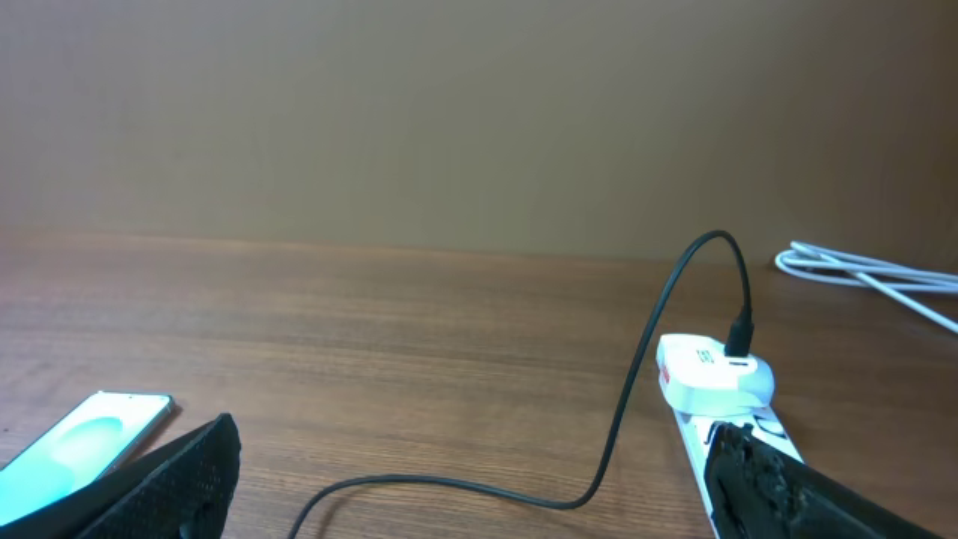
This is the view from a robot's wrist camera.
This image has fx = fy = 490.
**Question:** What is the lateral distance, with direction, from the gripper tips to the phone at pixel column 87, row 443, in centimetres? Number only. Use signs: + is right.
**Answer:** -26.3

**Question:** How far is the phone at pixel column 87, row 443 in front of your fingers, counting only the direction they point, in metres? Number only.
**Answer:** 0.173

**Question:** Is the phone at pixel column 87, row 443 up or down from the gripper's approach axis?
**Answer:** down

